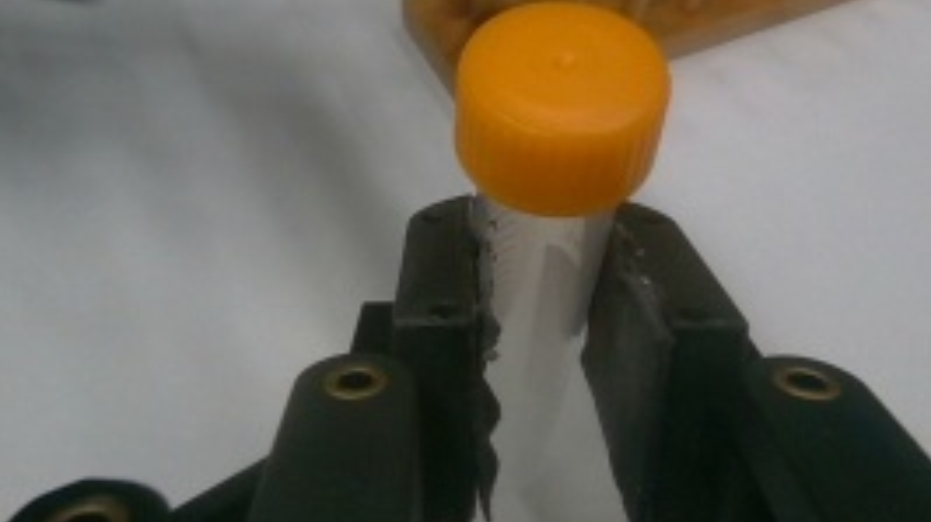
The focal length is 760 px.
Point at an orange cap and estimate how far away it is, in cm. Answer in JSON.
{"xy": [561, 68], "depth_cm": 6.3}
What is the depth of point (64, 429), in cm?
21.4
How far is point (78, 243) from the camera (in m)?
0.252
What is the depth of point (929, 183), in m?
0.281
